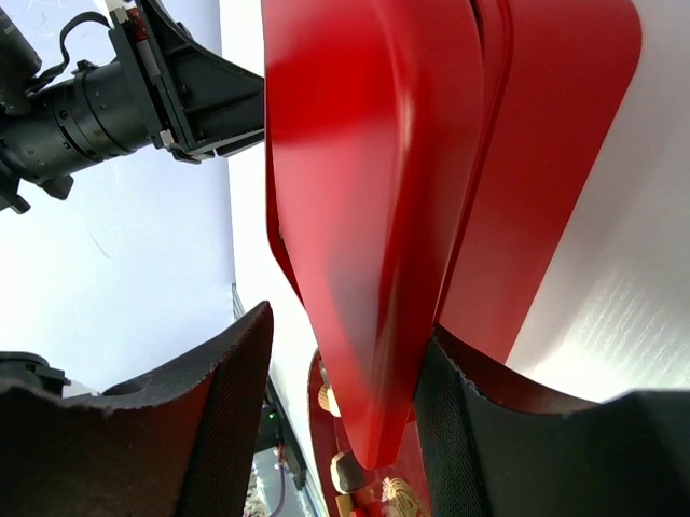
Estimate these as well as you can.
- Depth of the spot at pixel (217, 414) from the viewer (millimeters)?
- 79 mm.
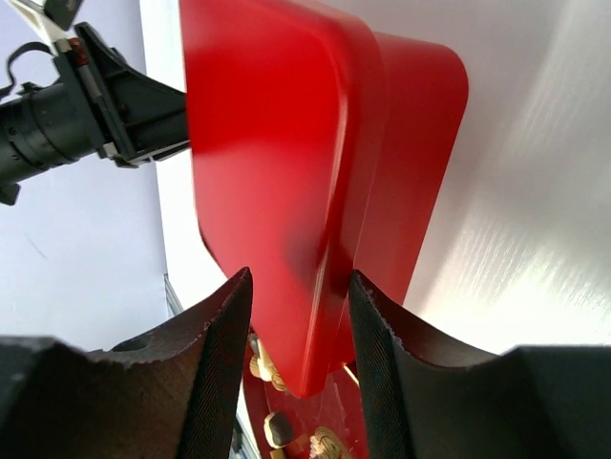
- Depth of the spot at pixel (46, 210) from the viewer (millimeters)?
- 652 mm.
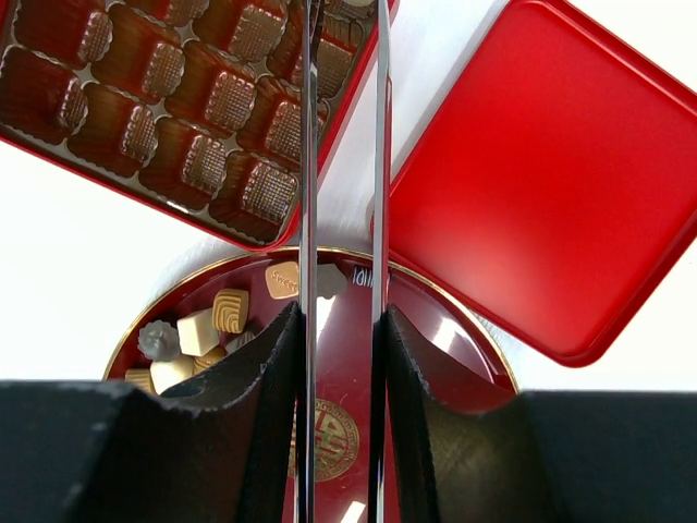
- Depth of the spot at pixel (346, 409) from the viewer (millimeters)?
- 312 mm.
